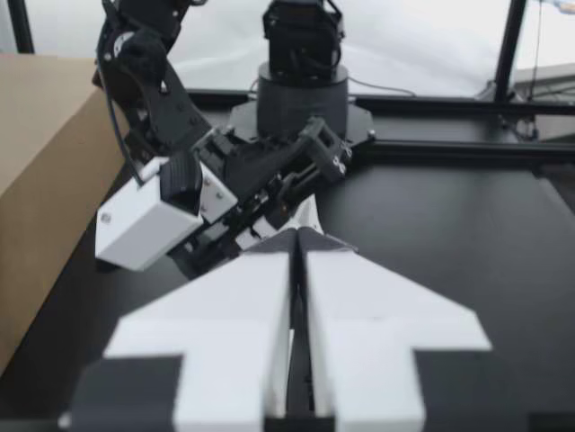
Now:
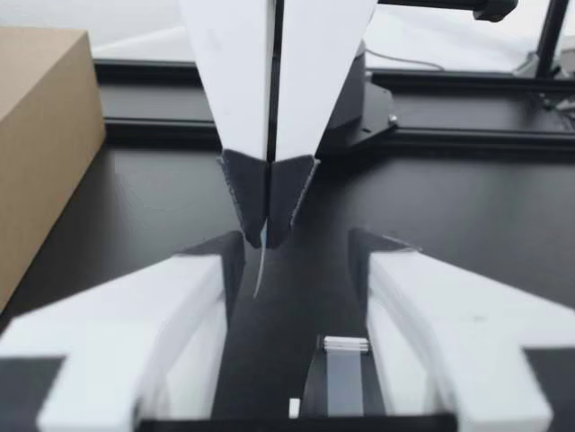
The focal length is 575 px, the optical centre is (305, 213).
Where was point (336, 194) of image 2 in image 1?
[325, 192]
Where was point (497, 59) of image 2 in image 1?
[462, 87]
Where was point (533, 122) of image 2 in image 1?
[493, 138]
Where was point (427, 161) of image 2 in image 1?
[401, 167]
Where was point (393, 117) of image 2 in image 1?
[372, 131]
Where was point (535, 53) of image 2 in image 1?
[493, 81]
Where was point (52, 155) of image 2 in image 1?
[95, 158]
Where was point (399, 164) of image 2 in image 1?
[377, 169]
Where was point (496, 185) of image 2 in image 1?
[457, 185]
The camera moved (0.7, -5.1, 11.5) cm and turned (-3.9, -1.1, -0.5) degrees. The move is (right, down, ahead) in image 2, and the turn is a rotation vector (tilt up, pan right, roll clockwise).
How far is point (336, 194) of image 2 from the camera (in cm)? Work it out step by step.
Same point in image 1: (325, 192)
Lens distortion: small
Corrected for the turn = (325, 192) rotated by (3.9, 1.1, 0.5) degrees = (337, 153)
Shift in y = 153 - 194 = -41 px
Pixels from centre = 153 - 213 = -60 px
Depth = (focal length × move down - pixels from centre × move ahead) / shift = (575 × (-5.1) - (-60) × 11.5) / (-41) = (-2932.5 - (-690)) / (-41) = -2242.5 / (-41) = 54.7 cm
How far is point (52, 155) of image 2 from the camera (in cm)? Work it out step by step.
Same point in image 1: (95, 158)
Lens distortion: small
Corrected for the turn = (95, 158) rotated by (3.9, 1.1, 0.5) degrees = (106, 117)
Shift in x = 106 - 52 = 54 px
Pixels from centre = 106 - 305 = -199 px
Depth = (focal length × move right - pixels from centre × move ahead) / shift = (575 × 0.7 - (-199) × 11.5) / 54 = (402.5 - (-2288.5)) / 54 = 2691 / 54 = 49.8 cm
